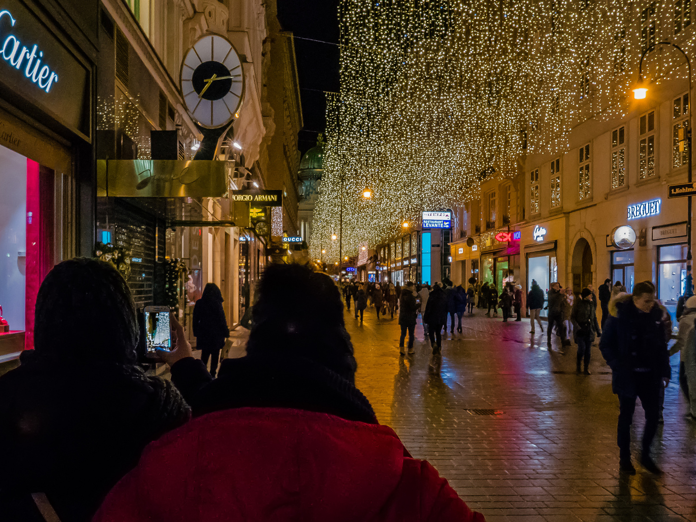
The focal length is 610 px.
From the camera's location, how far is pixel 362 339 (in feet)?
68.0

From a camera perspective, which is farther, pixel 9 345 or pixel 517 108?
pixel 517 108

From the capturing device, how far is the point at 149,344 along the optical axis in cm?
286

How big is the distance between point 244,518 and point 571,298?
2150cm

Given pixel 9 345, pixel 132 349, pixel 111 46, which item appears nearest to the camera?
pixel 132 349

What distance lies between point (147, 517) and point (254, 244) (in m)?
37.8

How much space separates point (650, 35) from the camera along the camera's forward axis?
2095 cm

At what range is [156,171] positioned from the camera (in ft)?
30.9

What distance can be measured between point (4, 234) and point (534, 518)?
6.41m

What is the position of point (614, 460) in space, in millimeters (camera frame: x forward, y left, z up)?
(6678, -2870, -2158)

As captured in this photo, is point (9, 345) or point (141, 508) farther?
point (9, 345)

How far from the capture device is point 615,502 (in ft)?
17.8

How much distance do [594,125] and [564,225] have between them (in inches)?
193

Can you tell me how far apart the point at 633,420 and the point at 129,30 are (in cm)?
1007

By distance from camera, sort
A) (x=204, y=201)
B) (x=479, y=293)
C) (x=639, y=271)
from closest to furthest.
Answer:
(x=204, y=201), (x=639, y=271), (x=479, y=293)

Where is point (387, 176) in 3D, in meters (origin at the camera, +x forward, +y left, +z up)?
(32.90, -2.10, 4.53)

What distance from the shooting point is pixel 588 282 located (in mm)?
27191

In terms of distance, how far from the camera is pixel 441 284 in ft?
55.3

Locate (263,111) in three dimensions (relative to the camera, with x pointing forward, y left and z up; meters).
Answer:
(34.62, 4.82, 8.46)

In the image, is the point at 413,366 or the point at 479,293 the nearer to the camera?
the point at 413,366

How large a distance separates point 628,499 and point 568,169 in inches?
954

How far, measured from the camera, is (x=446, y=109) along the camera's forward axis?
21586mm

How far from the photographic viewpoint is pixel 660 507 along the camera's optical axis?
17.4 feet
